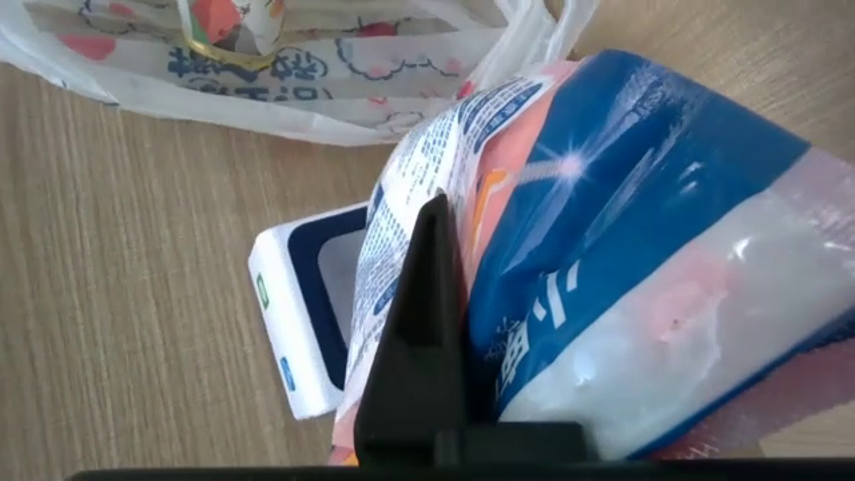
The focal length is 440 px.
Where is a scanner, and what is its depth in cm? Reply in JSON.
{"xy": [301, 321], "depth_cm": 20.8}
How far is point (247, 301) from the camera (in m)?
0.255
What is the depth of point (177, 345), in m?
0.234
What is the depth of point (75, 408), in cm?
21.0
